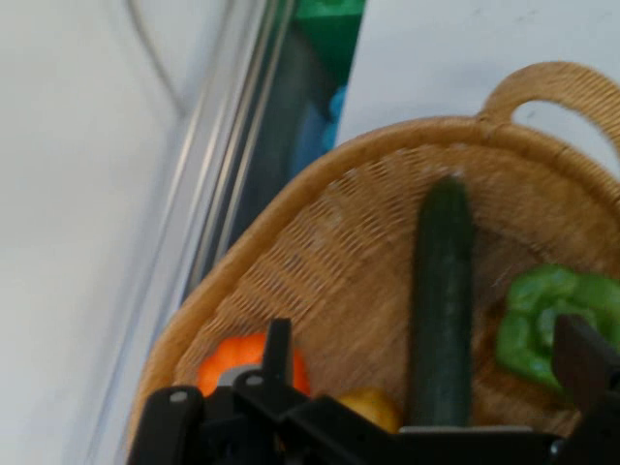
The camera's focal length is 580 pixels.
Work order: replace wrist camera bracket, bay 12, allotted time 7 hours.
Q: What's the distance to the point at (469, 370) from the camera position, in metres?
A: 0.346
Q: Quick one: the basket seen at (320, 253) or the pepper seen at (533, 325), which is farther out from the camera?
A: basket
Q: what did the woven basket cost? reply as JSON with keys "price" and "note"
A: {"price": null, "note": "can't tell the price from a photo"}
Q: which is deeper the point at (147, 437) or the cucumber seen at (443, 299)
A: cucumber seen at (443, 299)
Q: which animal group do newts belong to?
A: Amphibians
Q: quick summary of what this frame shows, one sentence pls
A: A wrist-camera view of a woven container holding some produce, with black gripper parts at the bottom edge and pale surfaces around it.
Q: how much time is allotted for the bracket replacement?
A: The allotted time is 7 hours.
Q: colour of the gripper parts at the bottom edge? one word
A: Black
